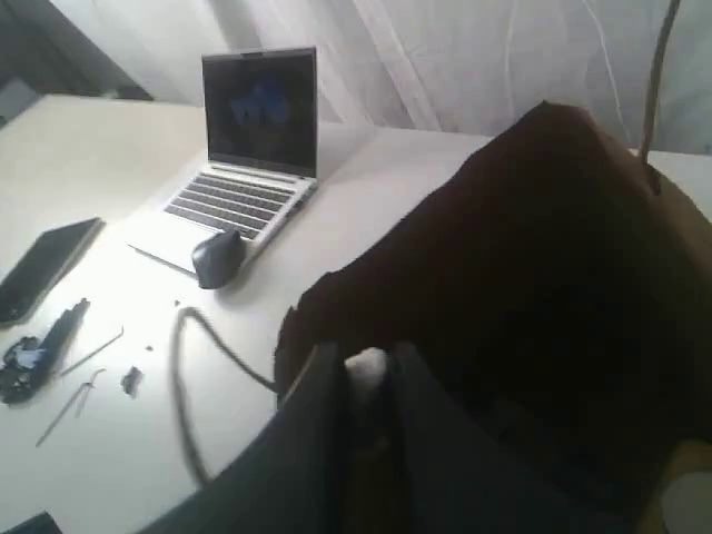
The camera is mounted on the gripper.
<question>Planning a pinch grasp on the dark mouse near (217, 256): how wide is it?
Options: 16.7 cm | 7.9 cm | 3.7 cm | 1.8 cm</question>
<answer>7.9 cm</answer>
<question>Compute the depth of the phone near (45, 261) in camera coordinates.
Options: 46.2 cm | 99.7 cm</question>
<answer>99.7 cm</answer>
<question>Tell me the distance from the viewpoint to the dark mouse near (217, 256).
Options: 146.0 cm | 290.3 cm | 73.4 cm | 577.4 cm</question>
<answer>73.4 cm</answer>
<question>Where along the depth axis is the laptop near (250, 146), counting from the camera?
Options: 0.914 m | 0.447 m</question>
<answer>0.914 m</answer>
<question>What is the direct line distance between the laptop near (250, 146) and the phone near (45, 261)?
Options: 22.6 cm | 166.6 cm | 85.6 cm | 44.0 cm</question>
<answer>44.0 cm</answer>
